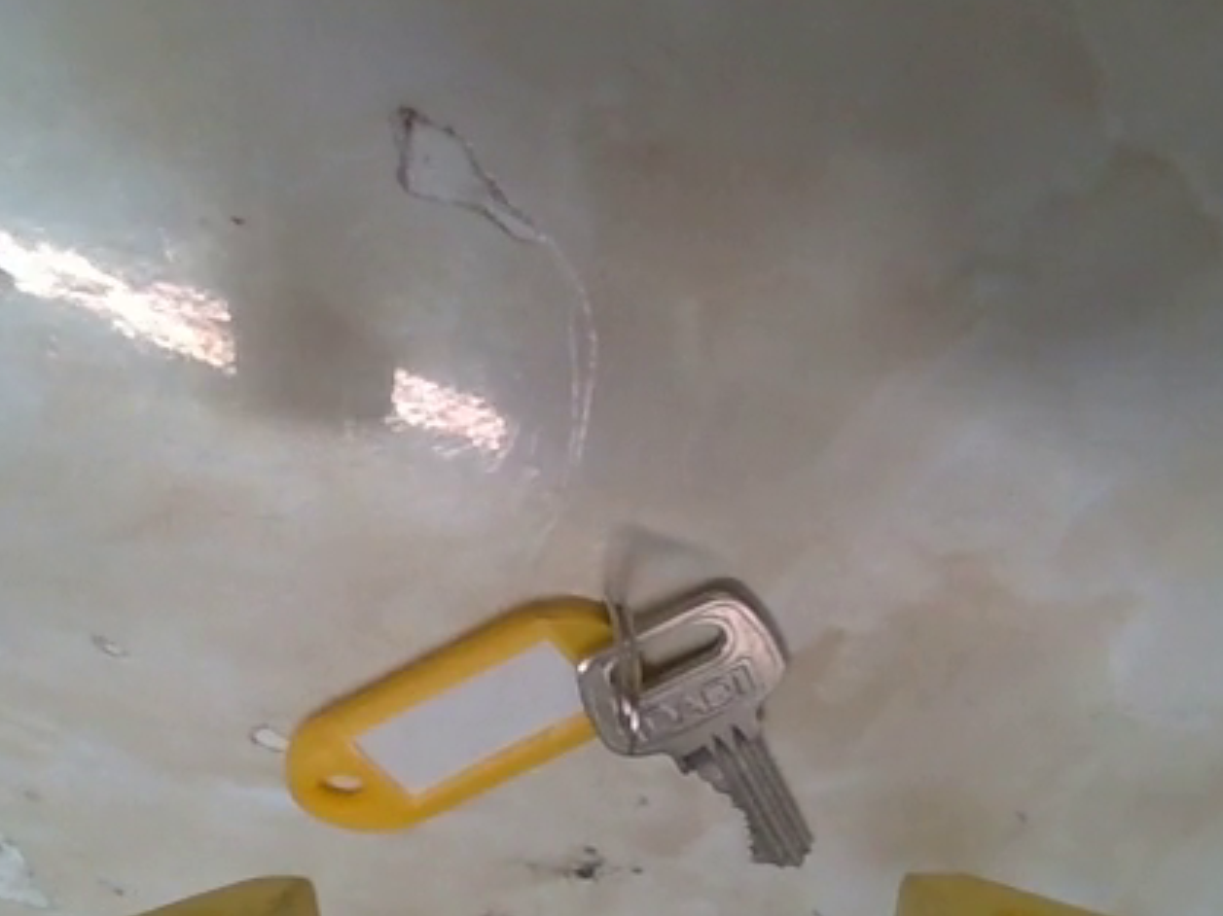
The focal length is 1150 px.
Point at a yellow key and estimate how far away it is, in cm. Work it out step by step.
Location: (474, 716)
Edges: (298, 798), (576, 664)
Size in the image = √((576 - 298)² + (798 - 664)²) = 309 px
True size ≈ 4.1 cm
Distance = focal length × true size / size in the image = 1150 × 4.1 / 309 = 15.3 cm
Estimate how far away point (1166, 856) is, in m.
0.174
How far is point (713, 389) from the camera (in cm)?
12.2
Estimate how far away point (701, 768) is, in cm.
15.4
